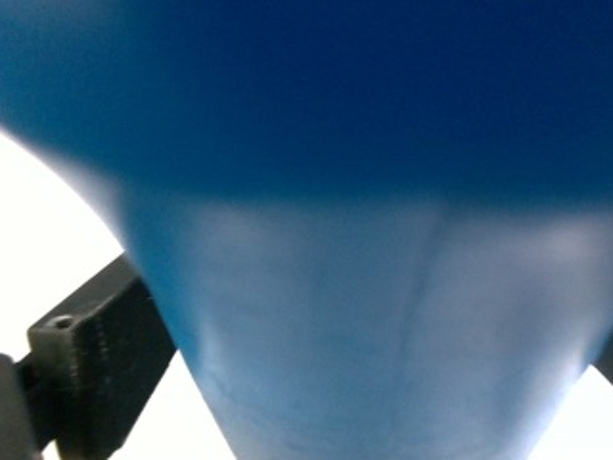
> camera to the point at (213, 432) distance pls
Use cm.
15.2cm.
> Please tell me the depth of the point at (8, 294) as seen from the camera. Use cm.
20.2cm.
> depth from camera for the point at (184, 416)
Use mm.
156mm.
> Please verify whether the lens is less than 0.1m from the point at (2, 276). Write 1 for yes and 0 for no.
0
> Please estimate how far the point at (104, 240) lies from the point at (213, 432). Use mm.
118mm.
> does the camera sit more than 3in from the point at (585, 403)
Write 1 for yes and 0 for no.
1
